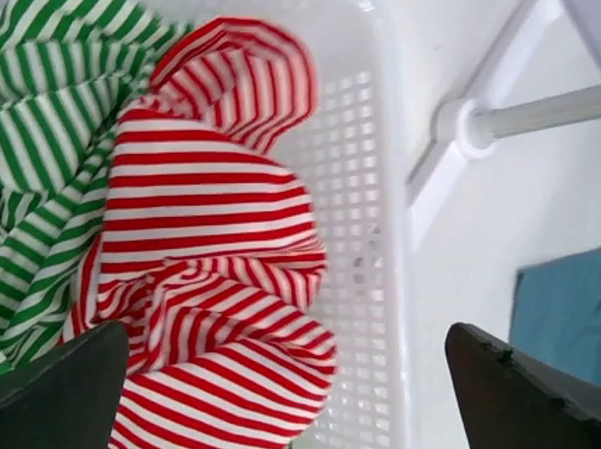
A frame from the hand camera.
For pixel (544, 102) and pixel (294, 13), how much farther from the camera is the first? 0.095 m
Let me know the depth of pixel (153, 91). 0.273 m
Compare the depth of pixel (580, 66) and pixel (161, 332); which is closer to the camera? pixel (161, 332)
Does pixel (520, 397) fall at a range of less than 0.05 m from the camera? nope
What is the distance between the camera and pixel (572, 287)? 0.582 m
